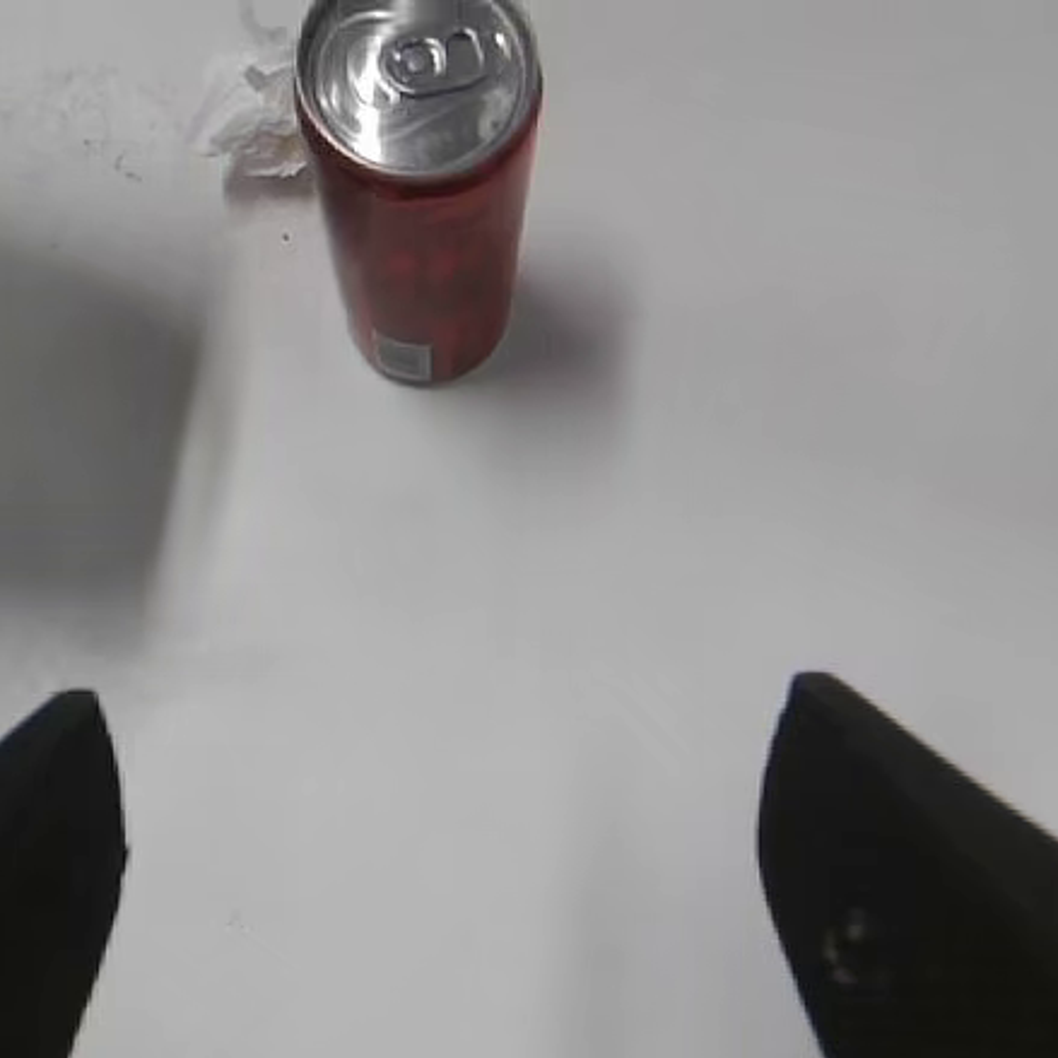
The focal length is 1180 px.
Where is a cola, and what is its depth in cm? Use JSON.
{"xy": [418, 191], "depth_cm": 26.2}
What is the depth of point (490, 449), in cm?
39.3
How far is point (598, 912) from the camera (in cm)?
36.9
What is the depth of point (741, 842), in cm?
37.2
